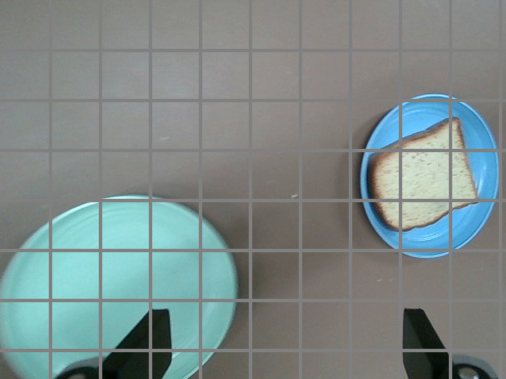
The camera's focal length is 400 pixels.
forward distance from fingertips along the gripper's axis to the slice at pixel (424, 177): 31 cm
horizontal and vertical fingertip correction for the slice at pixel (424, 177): right by 14 cm, up by 2 cm
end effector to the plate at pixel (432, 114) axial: 33 cm
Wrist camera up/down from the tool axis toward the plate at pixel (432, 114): up
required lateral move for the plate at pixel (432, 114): right
